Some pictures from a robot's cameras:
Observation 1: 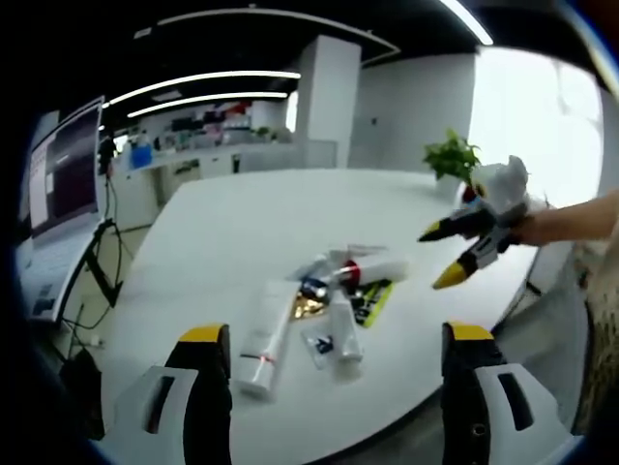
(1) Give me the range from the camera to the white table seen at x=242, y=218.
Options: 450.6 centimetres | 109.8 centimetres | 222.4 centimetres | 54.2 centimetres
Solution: 54.2 centimetres
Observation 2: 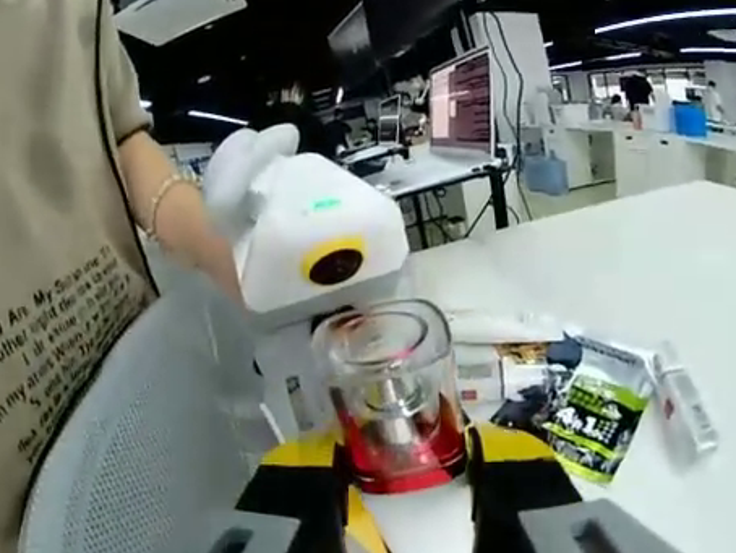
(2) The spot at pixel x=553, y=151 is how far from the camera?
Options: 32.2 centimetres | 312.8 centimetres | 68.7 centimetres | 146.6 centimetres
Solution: 312.8 centimetres
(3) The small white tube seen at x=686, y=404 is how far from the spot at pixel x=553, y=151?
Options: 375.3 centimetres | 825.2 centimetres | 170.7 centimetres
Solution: 375.3 centimetres
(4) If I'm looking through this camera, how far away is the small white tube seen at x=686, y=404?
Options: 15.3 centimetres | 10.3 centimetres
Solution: 15.3 centimetres
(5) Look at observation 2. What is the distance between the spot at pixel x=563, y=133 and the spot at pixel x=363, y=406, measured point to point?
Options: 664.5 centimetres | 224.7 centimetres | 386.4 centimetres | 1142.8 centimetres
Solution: 386.4 centimetres
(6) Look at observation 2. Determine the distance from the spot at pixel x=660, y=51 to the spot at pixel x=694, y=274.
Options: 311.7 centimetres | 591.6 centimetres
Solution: 591.6 centimetres
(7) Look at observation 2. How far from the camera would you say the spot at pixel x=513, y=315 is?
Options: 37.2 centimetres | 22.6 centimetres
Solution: 37.2 centimetres
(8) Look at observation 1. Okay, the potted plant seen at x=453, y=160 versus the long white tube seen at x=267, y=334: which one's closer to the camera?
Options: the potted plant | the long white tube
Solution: the long white tube
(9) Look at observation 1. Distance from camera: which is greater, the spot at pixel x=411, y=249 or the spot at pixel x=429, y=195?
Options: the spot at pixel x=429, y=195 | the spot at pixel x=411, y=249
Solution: the spot at pixel x=429, y=195
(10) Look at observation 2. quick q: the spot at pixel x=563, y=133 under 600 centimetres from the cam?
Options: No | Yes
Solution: Yes
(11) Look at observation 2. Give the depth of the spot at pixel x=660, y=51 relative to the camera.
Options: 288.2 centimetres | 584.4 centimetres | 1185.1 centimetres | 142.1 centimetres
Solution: 288.2 centimetres
